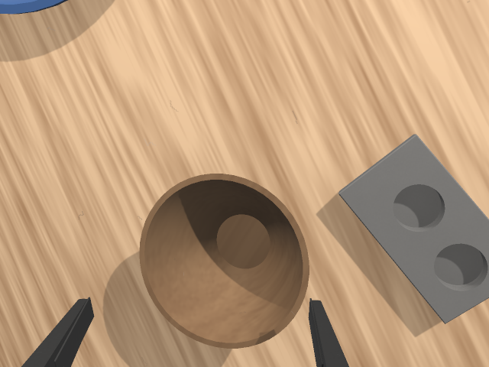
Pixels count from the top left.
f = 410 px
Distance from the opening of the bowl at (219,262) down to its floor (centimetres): 3.8
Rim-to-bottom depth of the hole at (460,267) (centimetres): 0.8
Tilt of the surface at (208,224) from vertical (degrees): 34
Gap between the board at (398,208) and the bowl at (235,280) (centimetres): 2.9
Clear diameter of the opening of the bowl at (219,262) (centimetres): 7.5
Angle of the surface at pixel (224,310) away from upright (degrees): 31
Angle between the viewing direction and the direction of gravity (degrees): 17
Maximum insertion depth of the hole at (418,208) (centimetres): 0.9
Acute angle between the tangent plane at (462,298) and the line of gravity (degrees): 90
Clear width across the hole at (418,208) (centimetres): 2.2
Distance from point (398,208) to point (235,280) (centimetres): 9.0
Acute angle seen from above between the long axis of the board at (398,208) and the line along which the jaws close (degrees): 50
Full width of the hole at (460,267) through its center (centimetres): 2.2
